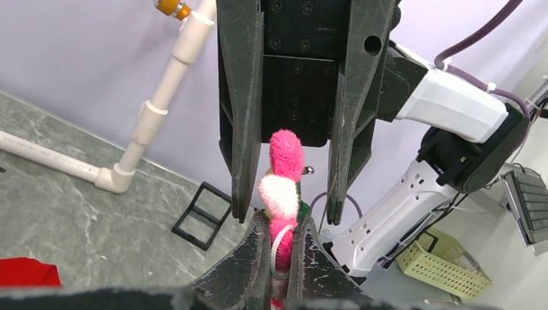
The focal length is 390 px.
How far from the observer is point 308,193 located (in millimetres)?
882

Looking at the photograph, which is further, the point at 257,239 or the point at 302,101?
the point at 302,101

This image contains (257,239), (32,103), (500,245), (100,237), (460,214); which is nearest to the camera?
(257,239)

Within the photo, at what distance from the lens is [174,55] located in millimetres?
555

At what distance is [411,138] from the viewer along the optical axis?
809mm

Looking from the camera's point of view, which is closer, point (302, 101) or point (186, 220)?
point (302, 101)

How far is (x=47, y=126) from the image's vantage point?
708mm

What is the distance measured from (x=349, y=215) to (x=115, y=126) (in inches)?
21.43

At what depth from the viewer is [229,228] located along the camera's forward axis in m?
0.74

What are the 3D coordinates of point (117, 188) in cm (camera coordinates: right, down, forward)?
(-25.4, 5.6, 65.3)

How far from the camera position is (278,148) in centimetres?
13.6

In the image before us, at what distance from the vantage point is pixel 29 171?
1.999 feet

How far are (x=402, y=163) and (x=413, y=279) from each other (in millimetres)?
330

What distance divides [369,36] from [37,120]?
0.70 m

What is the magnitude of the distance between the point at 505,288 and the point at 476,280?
493 mm

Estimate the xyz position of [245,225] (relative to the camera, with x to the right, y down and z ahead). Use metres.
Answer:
(-0.055, 0.141, 0.772)

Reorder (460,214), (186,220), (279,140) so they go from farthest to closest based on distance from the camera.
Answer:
(460,214) > (186,220) > (279,140)

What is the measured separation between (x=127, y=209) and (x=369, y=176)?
0.50m

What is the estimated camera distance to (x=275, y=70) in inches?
8.19

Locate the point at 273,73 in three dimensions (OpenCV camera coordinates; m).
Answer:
(0.000, -0.043, 0.209)

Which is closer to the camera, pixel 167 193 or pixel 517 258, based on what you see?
pixel 167 193

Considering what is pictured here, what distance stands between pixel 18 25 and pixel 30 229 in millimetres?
392

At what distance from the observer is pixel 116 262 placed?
0.56m
